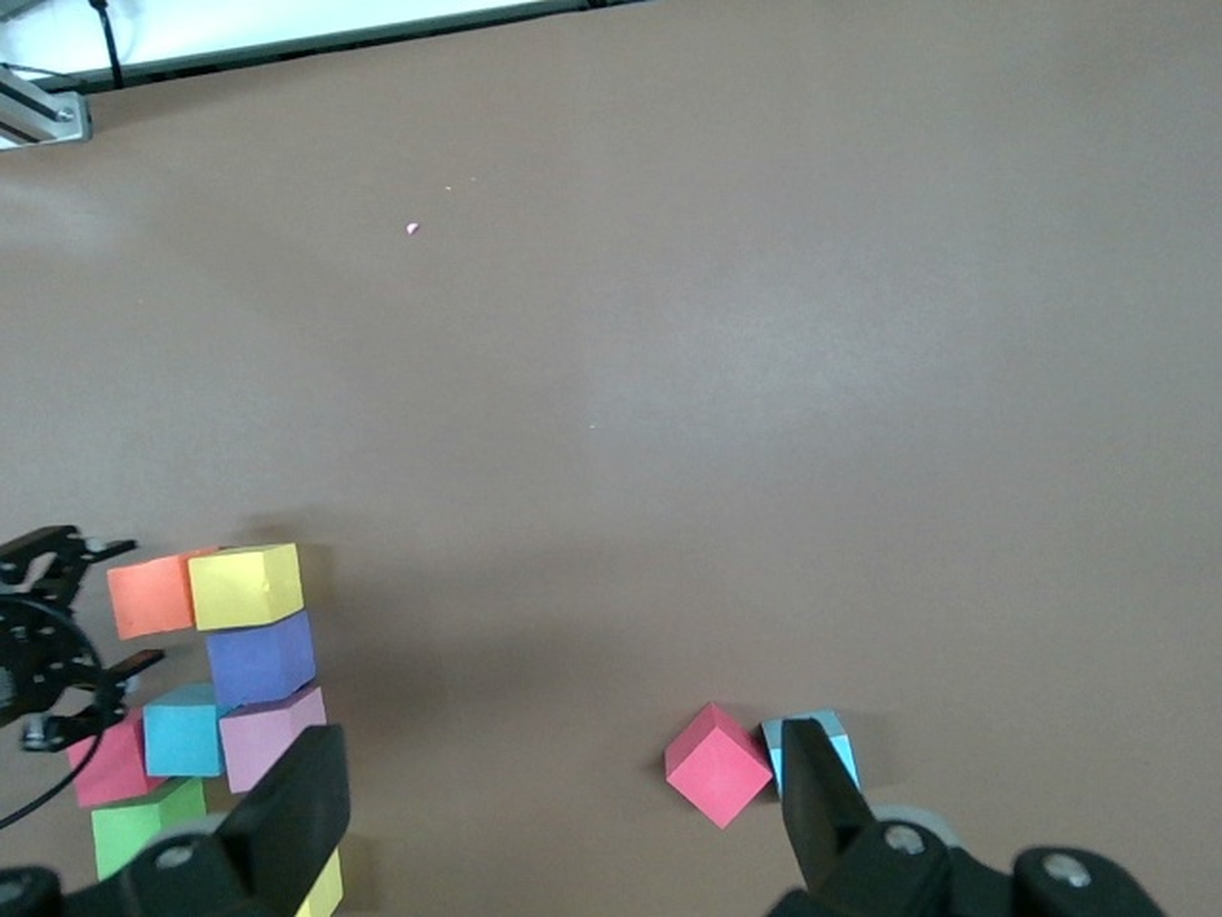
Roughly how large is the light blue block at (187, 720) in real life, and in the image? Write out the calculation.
Actual size ≈ 7.5 cm
Opposite edges: (187, 684), (187, 776)
Apparent size = 776 - 684 = 92 px
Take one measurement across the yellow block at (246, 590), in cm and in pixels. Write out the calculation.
Actual size ≈ 6.1 cm
Opposite edges: (243, 549), (249, 625)
Apparent size = sqrt((249 - 243)^2 + (625 - 549)^2) = 76 px
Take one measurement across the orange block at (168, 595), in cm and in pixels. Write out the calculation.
Actual size ≈ 5.7 cm
Opposite edges: (161, 559), (176, 628)
Apparent size = sqrt((176 - 161)^2 + (628 - 559)^2) = 71 px
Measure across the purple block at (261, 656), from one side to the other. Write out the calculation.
Actual size ≈ 6.0 cm
Opposite edges: (257, 626), (269, 700)
Apparent size = sqrt((269 - 257)^2 + (700 - 626)^2) = 75 px
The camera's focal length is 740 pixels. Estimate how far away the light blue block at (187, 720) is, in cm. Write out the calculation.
Distance from the camera = focal length * actual size / apparent size = 740 * 7.5 / 92 = 60.3 cm
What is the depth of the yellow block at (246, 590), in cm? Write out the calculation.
Distance from the camera = focal length * actual size / apparent size = 740 * 6.1 / 76 = 59.4 cm
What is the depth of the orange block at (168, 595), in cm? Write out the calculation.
Distance from the camera = focal length * actual size / apparent size = 740 * 5.7 / 71 = 59.4 cm
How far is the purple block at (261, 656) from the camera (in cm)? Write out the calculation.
Distance from the camera = focal length * actual size / apparent size = 740 * 6.0 / 75 = 59.2 cm
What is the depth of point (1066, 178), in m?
0.601
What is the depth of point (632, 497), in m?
0.628
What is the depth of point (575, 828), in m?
0.637
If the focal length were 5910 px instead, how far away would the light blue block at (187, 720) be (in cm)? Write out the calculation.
Distance from the camera = focal length * actual size / apparent size = 5910 * 7.5 / 92 = 481.8 cm
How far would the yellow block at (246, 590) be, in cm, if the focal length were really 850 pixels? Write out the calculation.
Distance from the camera = focal length * actual size / apparent size = 850 * 6.1 / 76 = 68.2 cm
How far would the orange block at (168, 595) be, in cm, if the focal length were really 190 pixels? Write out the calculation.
Distance from the camera = focal length * actual size / apparent size = 190 * 5.7 / 71 = 15.3 cm
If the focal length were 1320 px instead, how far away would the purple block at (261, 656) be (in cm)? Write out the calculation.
Distance from the camera = focal length * actual size / apparent size = 1320 * 6.0 / 75 = 105.6 cm
